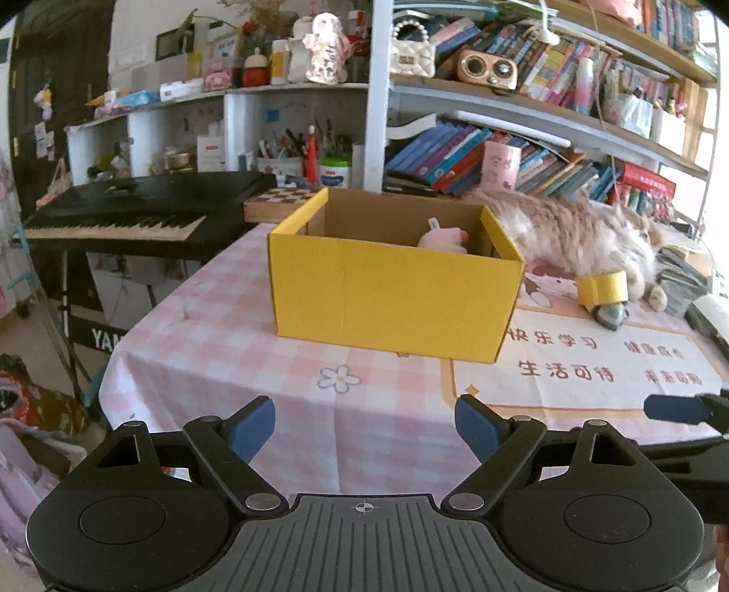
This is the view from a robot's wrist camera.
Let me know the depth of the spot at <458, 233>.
45.1cm

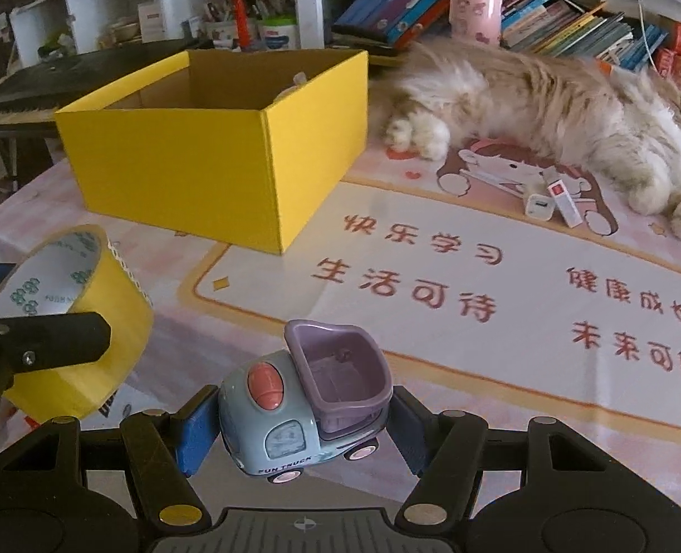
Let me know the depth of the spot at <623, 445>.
19.7cm

